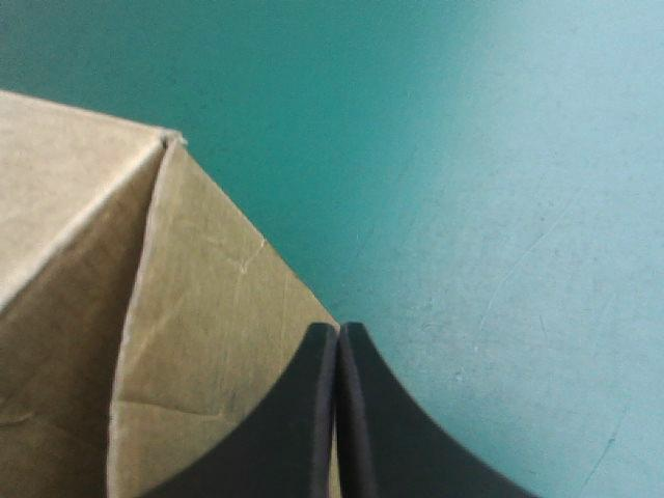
Input: In three-dimensional space, how far apart are pixel x=572, y=420 and pixel x=464, y=362 (millimetres)? A rough figure will do. Return JSON.
Output: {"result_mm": 51}
Input: depth check: pixel x=464, y=362 vs pixel x=407, y=19, which is farther
Return JSON.
Output: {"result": "pixel x=407, y=19"}
Input: Which sits in front relative to the camera, pixel x=537, y=470 or pixel x=232, y=116? Return JSON.
Output: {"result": "pixel x=537, y=470"}
Input: Give the 3D distance separating pixel x=376, y=176 and pixel x=537, y=470. I need it in millimetres. A rough figure will do. Return JSON.
Output: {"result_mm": 167}
Input: How far is pixel x=339, y=279 from pixel x=407, y=19 (millimetres)? A rough figure will do. Return JSON.
Output: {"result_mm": 179}
